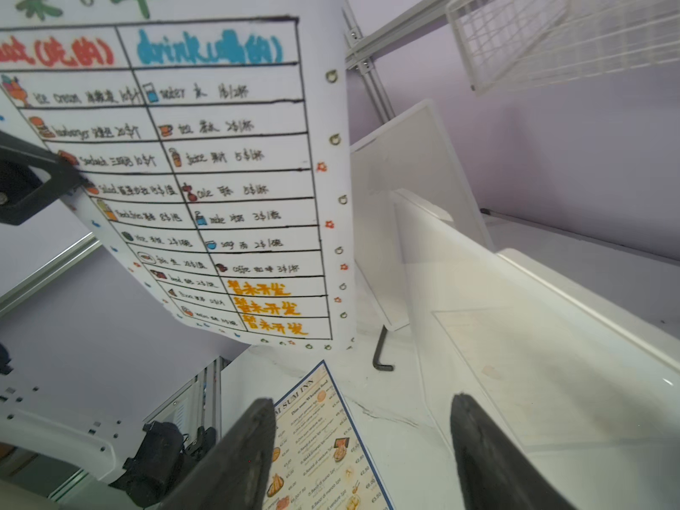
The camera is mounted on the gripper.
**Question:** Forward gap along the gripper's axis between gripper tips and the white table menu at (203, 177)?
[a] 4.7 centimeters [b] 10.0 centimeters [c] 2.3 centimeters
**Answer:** [b] 10.0 centimeters

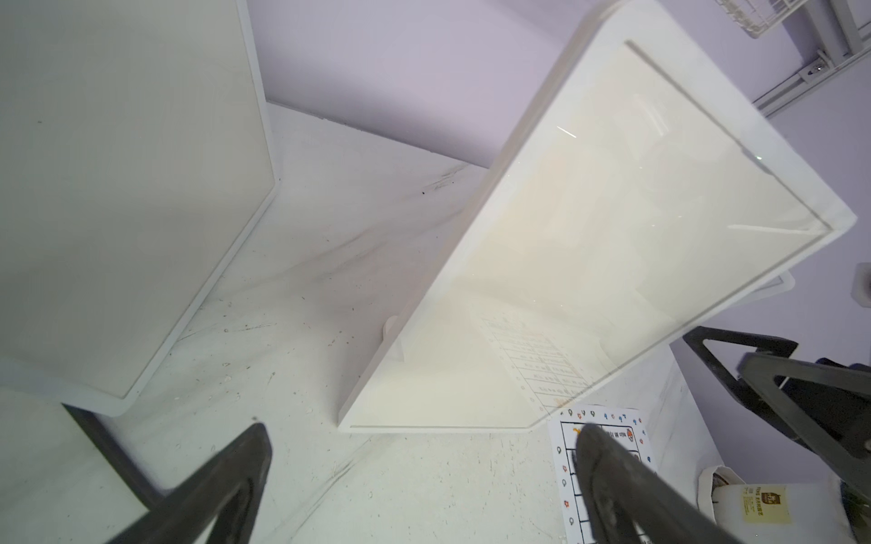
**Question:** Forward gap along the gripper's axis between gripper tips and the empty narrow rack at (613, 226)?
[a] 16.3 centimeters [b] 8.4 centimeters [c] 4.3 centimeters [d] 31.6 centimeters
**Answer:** [b] 8.4 centimeters

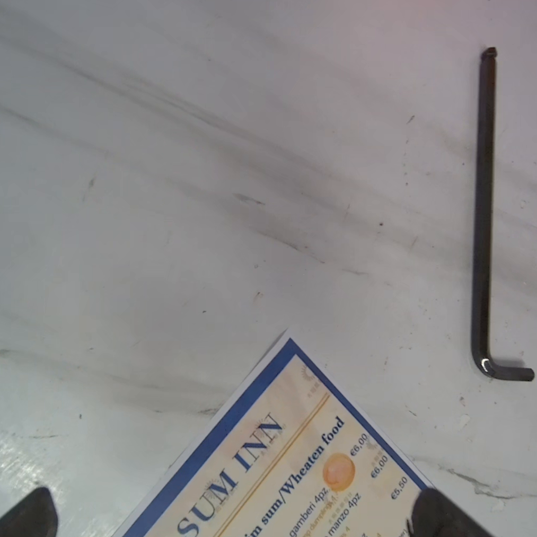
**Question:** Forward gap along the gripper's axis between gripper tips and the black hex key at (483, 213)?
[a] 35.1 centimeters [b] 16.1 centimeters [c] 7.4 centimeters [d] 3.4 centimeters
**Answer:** [b] 16.1 centimeters

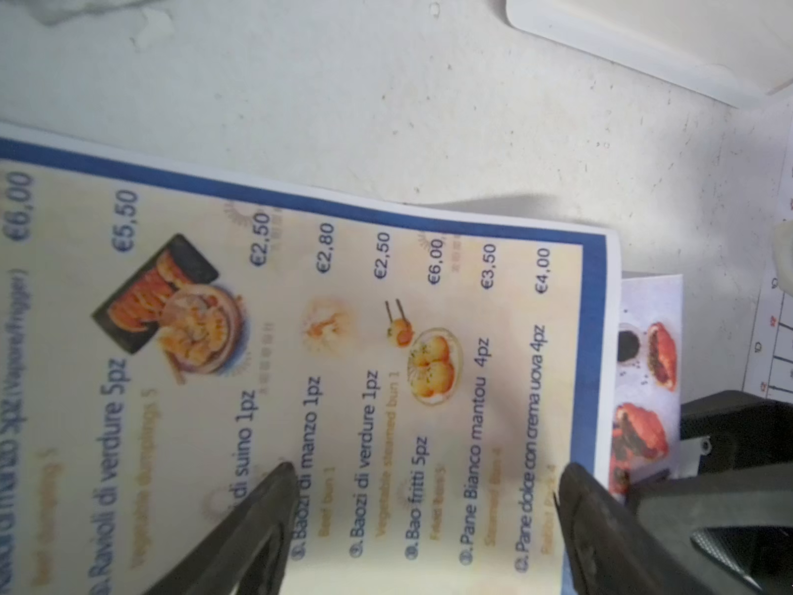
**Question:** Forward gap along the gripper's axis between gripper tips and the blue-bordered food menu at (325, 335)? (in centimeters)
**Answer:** 2.0 centimeters

